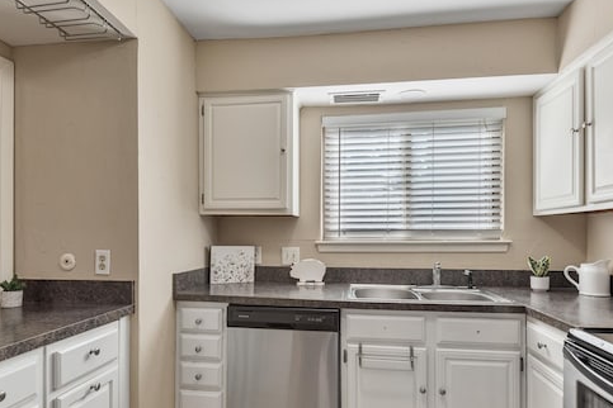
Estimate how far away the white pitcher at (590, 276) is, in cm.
221.7
